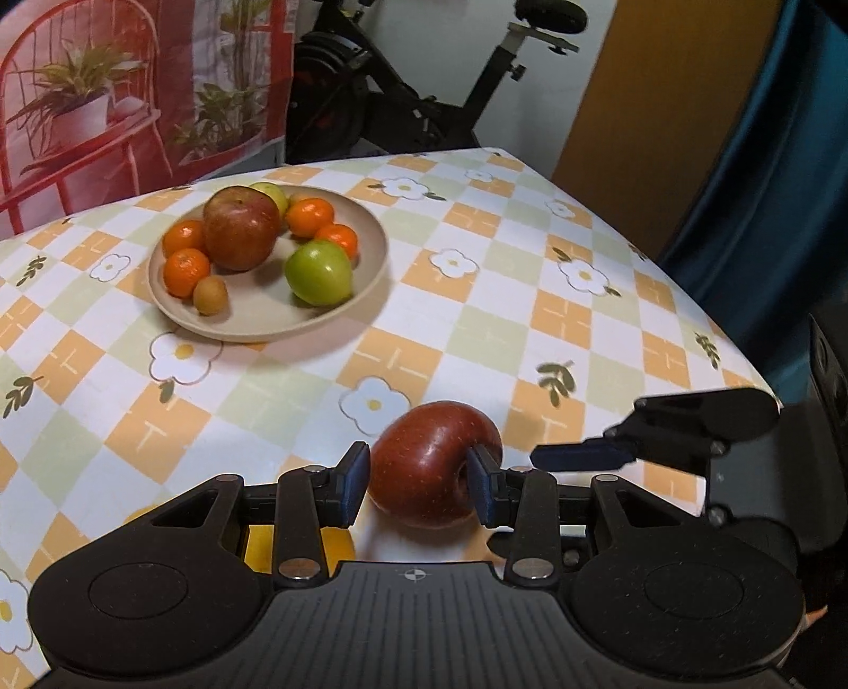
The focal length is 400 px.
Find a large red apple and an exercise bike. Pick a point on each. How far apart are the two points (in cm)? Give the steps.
Large red apple: at (419, 484), depth ≈ 15.1 cm
Exercise bike: at (334, 106), depth ≈ 110.2 cm
Gap in the image plane ≈ 94.4 cm
Depth gap = 110.2 - 15.1 = 95.1 cm
Total distance = √(gap in the image plane² + depth gap²) = √(94.4² + 95.1²) = 134.0 cm
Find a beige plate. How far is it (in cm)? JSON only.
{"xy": [263, 312], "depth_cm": 26.6}
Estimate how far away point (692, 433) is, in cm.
17.0
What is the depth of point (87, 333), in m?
0.23
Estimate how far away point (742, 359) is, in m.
0.35
